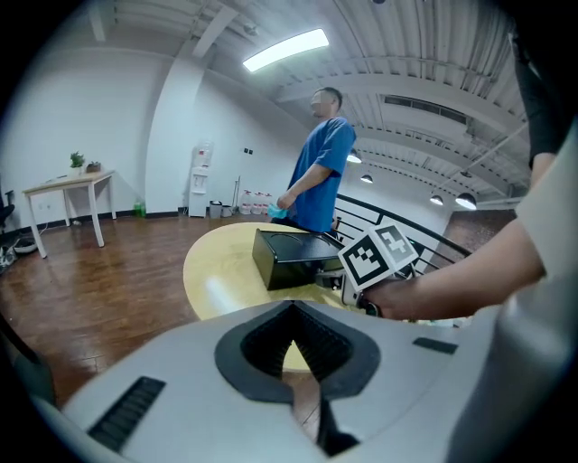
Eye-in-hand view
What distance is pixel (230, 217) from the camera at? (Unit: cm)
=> Its depth is about 253.3 cm.
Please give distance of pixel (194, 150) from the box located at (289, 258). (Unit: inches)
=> approx 104.4 in
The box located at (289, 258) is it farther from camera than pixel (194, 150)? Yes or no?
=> No.
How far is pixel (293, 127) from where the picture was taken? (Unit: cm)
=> Roughly 298.3 cm from the viewpoint.
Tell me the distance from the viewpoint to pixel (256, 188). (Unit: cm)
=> Maybe 307.7 cm.
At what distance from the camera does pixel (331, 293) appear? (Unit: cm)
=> Maybe 31.0 cm.
